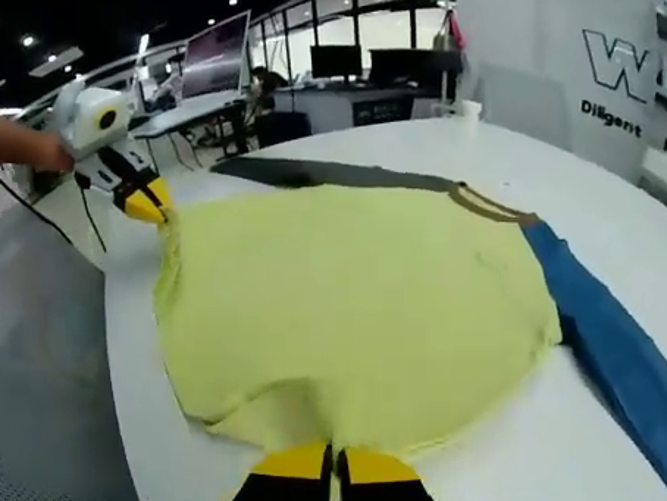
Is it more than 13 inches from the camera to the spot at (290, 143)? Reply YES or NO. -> YES.
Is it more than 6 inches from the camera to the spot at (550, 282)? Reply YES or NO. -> YES.
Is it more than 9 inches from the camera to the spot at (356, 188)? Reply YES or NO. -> YES.
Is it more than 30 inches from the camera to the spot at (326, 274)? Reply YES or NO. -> NO.
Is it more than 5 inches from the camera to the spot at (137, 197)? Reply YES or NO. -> YES.
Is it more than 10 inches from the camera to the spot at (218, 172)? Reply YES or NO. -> YES.
